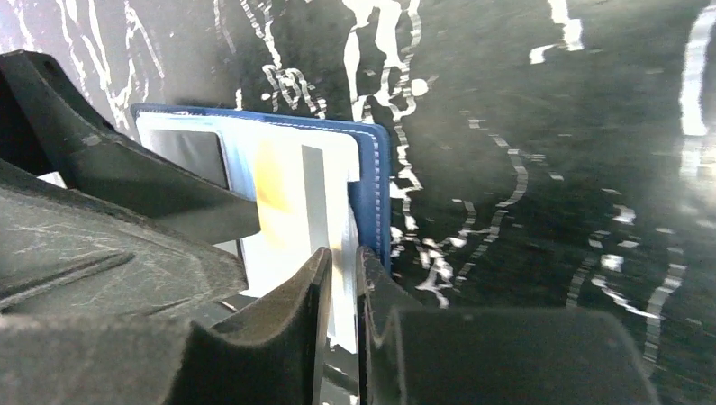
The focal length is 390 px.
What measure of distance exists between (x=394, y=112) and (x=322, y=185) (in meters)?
0.041

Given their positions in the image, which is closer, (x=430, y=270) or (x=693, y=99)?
(x=693, y=99)

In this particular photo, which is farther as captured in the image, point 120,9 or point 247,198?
point 120,9

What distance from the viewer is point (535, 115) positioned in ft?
0.337

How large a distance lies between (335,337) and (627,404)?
0.569 feet

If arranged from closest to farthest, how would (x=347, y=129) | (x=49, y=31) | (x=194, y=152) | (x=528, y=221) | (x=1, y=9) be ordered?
1. (x=528, y=221)
2. (x=347, y=129)
3. (x=194, y=152)
4. (x=49, y=31)
5. (x=1, y=9)

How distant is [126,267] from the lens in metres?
0.120

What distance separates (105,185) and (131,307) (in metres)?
0.074

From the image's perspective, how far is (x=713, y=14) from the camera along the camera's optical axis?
77 millimetres

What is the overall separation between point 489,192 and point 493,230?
0.042 feet

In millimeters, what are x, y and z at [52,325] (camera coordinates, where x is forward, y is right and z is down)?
(34, -27, 11)

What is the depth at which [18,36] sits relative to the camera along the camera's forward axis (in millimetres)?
316

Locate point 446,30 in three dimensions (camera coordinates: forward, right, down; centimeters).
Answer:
(10.9, 2.5, -4.8)

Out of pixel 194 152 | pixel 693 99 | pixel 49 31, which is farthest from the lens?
pixel 49 31

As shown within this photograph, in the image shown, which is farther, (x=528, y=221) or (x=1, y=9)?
(x=1, y=9)

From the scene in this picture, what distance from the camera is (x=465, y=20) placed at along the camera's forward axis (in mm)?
105

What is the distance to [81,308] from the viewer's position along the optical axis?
120 millimetres

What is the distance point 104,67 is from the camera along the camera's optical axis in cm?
24.4

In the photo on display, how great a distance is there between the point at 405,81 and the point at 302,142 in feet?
0.159

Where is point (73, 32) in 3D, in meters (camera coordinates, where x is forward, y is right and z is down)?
(0.253, -0.184, -0.110)

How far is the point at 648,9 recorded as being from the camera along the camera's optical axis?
0.269ft

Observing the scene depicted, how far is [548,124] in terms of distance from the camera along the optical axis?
0.333ft

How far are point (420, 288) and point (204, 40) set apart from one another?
142 mm
